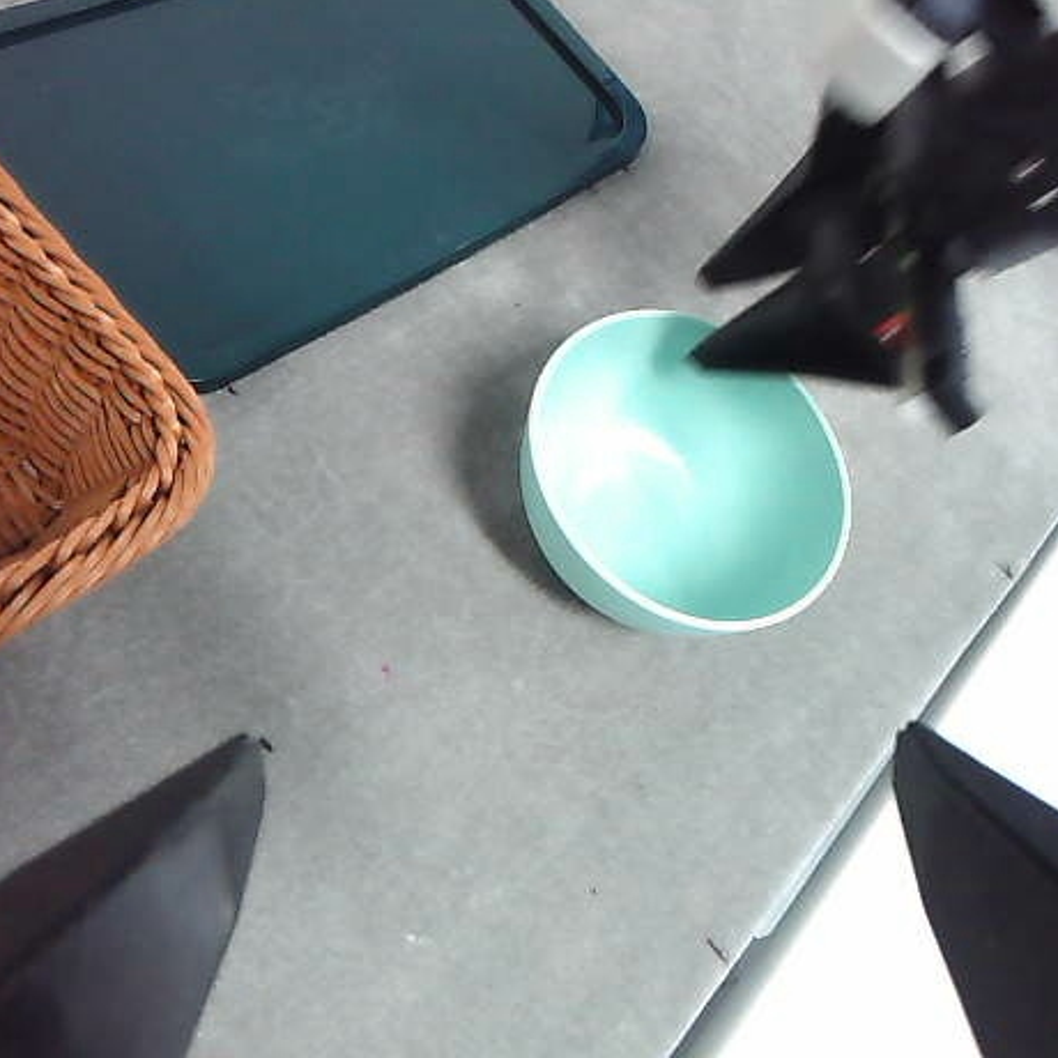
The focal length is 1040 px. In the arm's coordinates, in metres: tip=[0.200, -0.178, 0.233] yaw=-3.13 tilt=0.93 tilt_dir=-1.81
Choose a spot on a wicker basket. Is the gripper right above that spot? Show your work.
Wicker basket: at (31, 438)
Going straight down, the gripper lands at: (351, 972)
Gap right in the picture: about -0.113 m
Gap up in the picture: about 0.140 m
Picture right, in the arm's axes = (cos(yaw), sin(yaw)) = (cos(-3.13), sin(-3.13)) = (-1.000, -0.012)
Picture up, in the arm's axes = (-sin(yaw), cos(yaw)) = (0.012, -1.000)
Move = gap right * picture right + gap up * picture up = -0.113 * (-1.000, -0.012) + 0.140 * (0.012, -1.000) = (0.115, -0.139) m
Goal = tip + move = (0.200, -0.178) + (0.115, -0.139) = (0.315, -0.317) m
Distance to move = sqrt(0.115^2 + (-0.139)^2) = 0.180 m
Lined up (within 0.02 m)? 0.180 >= 0.02, so no
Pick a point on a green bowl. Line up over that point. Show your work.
Green bowl: at (686, 484)
Going straight down, the gripper lands at: (351, 972)
Gap right in the picture: about 0.113 m
Gap up in the picture: about 0.184 m
Picture right, in the arm's axes = (cos(yaw), sin(yaw)) = (cos(-3.13), sin(-3.13)) = (-1.000, -0.012)
Picture up, in the arm's axes = (-sin(yaw), cos(yaw)) = (0.012, -1.000)
Move = gap right * picture right + gap up * picture up = 0.113 * (-1.000, -0.012) + 0.184 * (0.012, -1.000) = (-0.111, -0.185) m
Goal = tip + move = (0.200, -0.178) + (-0.111, -0.185) = (0.089, -0.363) m
Distance to move = sqrt((-0.111)^2 + (-0.185)^2) = 0.216 m
Lined up before the move (within 0.02 m)? 0.216 >= 0.02, so no
